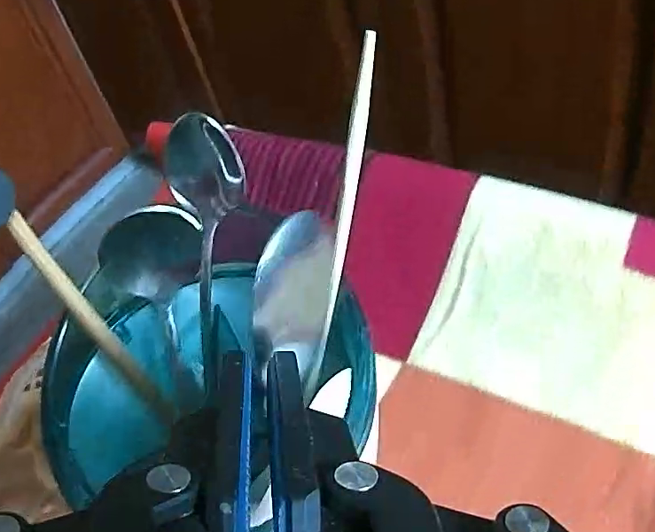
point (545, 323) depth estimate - 26.9 cm
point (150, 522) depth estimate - 6.8 cm
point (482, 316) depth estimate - 28.5 cm
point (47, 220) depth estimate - 118.0 cm
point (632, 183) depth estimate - 65.8 cm
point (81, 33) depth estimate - 103.8 cm
